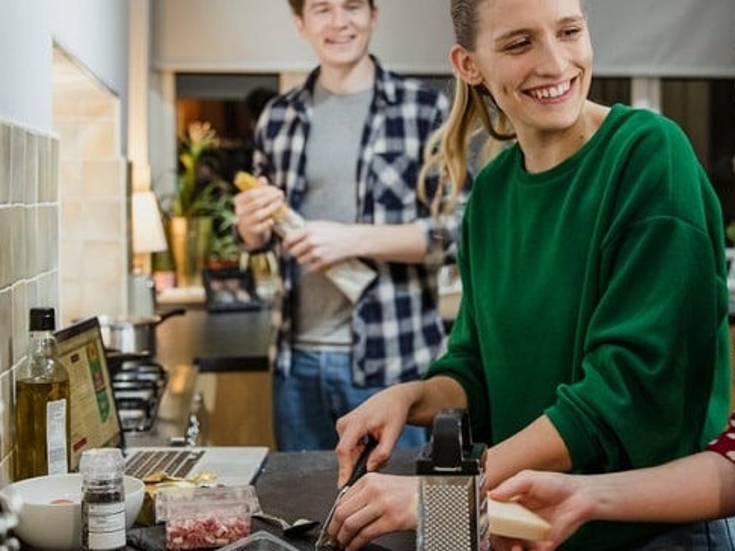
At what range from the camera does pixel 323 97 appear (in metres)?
3.26

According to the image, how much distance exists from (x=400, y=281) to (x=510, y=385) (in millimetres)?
1256

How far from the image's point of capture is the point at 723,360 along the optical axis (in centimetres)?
171

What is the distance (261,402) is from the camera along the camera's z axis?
12.4 ft

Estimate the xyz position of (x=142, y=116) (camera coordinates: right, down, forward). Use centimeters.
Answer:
(-90, -63, 515)

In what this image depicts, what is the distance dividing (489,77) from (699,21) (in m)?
4.16

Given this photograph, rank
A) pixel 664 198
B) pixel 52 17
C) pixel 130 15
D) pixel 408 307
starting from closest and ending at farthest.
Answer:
pixel 664 198, pixel 52 17, pixel 408 307, pixel 130 15

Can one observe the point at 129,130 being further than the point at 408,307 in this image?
Yes

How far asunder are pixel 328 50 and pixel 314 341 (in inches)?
27.9

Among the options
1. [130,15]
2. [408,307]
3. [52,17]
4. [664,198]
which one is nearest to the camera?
[664,198]

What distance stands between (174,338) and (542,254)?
7.59ft

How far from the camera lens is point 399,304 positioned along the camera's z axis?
3.02 meters

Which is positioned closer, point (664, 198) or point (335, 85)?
point (664, 198)

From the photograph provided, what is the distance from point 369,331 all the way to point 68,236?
130 centimetres

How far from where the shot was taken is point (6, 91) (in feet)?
5.85

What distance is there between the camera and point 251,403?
3.77 metres

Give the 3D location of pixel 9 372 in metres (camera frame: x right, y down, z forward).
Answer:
(-0.48, 0.13, 1.72)

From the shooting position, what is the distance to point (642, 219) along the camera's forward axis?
5.29 feet

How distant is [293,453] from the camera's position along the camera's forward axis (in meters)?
2.12

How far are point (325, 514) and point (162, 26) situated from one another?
391 centimetres

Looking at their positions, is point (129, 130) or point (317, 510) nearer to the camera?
point (317, 510)

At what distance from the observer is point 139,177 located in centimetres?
473

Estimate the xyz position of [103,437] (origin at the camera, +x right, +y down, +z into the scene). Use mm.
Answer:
(-396, 242, 1931)
